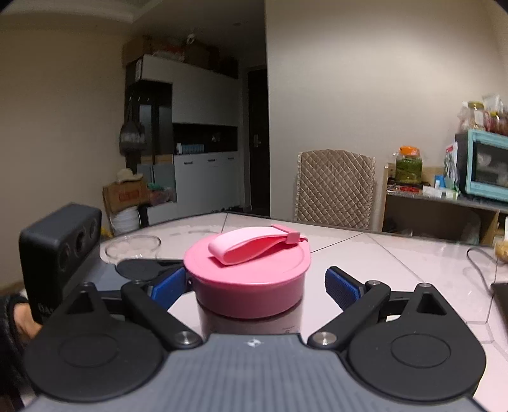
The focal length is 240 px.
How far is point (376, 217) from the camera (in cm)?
119.0
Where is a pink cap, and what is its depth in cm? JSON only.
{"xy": [247, 272], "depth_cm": 13.4}
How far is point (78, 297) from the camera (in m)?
0.069
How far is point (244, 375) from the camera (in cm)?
4.0
